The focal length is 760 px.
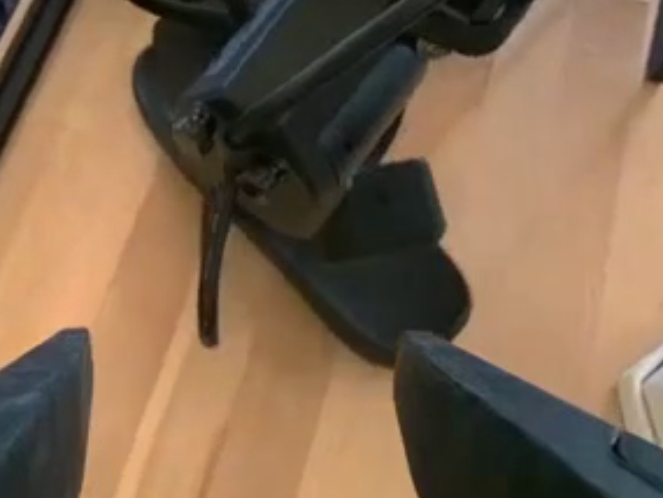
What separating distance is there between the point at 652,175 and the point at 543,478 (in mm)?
487

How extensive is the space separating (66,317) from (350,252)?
7.49 inches

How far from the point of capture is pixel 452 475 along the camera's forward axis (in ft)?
0.304

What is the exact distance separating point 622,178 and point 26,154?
0.381 metres

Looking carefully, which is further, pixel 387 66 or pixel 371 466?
pixel 371 466

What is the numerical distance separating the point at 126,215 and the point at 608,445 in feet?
1.359

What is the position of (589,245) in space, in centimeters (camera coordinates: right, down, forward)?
(15.3, -0.3, 50.0)

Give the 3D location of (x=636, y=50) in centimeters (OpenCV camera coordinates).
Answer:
(20.1, -13.5, 55.6)

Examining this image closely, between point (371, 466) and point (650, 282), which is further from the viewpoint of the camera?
point (650, 282)

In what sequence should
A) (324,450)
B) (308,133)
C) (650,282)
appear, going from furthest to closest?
(650,282), (324,450), (308,133)

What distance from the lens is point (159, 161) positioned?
475 millimetres

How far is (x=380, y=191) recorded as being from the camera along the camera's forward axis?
34.4 centimetres

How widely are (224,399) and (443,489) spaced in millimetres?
350

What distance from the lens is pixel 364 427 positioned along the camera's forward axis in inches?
17.32

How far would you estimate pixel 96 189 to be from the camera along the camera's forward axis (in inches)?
18.16

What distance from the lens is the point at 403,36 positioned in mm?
238

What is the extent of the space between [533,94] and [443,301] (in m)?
0.172

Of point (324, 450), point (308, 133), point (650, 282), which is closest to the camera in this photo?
point (308, 133)

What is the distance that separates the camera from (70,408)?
0.280 ft

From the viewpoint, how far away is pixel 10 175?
0.454 m

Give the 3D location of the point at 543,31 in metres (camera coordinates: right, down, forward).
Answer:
(0.141, -0.150, 0.551)

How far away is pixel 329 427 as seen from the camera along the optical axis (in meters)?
0.437
